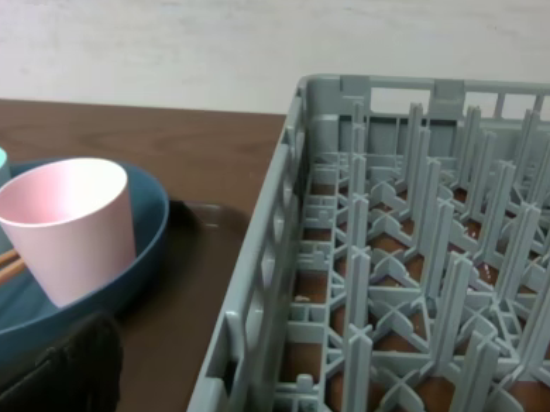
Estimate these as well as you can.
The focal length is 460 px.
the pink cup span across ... 2.8 inches
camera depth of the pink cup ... 10.3 inches
